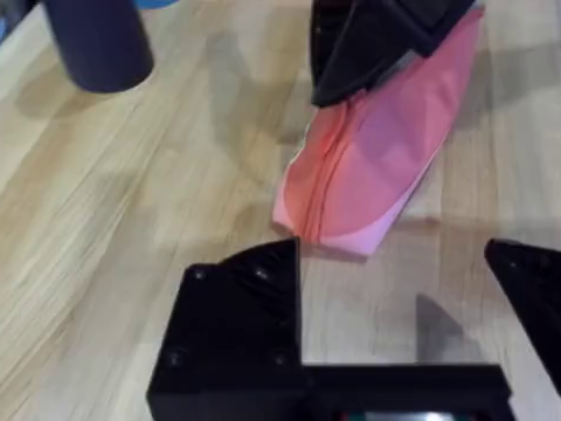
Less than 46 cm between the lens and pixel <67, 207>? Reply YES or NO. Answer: YES.
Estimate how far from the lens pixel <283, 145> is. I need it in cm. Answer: The depth is 35.0 cm.
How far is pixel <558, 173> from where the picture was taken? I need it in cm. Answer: Roughly 34.6 cm from the viewpoint.
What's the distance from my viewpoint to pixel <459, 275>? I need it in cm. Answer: Roughly 29.3 cm.
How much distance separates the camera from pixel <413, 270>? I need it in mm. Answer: I'd estimate 294 mm.
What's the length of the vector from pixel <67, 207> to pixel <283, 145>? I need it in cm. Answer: Straight line: 16.8 cm.
